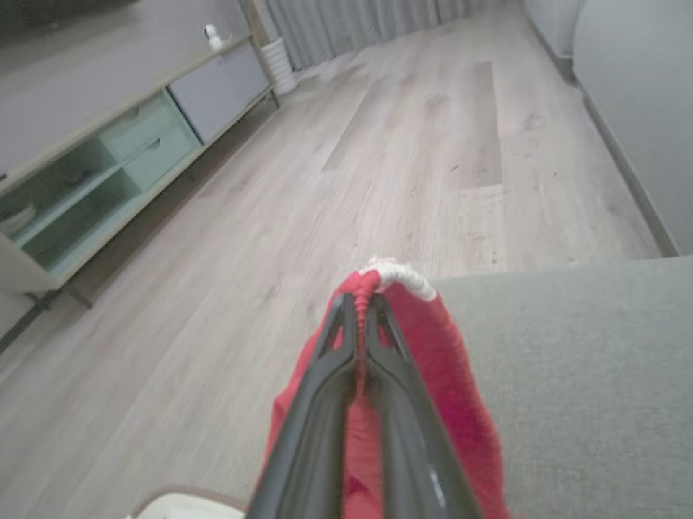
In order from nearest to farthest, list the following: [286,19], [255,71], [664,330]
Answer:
1. [664,330]
2. [255,71]
3. [286,19]

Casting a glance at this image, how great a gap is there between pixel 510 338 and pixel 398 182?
3.435 ft

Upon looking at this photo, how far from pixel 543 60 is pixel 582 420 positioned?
1923 mm

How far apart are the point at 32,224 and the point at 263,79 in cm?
175.1

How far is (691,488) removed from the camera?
15.8 centimetres

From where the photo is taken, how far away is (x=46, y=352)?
1260mm

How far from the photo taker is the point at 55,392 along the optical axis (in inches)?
42.15

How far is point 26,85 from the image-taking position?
4.991 feet

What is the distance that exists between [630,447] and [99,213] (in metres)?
1.934

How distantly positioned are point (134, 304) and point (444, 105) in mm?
1528

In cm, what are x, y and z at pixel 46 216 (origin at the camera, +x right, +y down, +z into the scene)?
(-109.6, -15.7, 129.7)

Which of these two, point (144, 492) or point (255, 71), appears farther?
point (255, 71)

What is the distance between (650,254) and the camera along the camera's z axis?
680 mm

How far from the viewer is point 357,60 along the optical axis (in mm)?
2924

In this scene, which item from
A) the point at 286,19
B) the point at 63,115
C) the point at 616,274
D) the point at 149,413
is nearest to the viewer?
the point at 616,274

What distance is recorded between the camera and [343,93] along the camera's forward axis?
2.348 meters

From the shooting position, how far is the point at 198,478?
2.241 feet

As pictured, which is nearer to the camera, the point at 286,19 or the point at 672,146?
the point at 672,146

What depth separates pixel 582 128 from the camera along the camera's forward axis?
1095mm

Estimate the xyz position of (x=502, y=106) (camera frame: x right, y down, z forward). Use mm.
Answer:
(627, -616, 1409)

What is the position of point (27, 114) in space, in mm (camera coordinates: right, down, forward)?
(-1366, -624, 1515)

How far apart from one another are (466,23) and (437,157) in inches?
80.06

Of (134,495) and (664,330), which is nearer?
(664,330)
